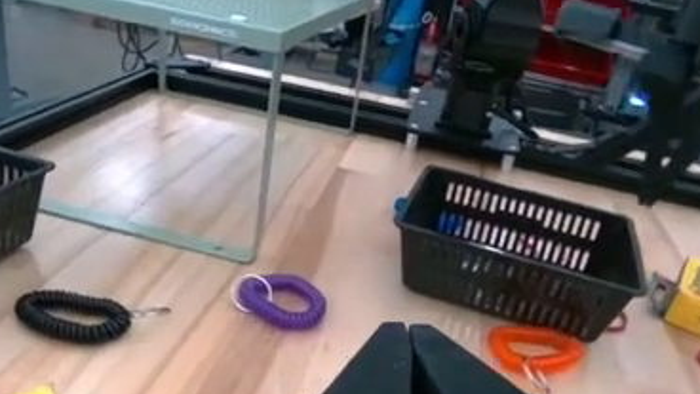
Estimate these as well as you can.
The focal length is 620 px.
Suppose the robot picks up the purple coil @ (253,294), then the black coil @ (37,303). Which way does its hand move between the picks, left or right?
Left.
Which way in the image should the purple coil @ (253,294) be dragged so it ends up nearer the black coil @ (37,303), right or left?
Left.
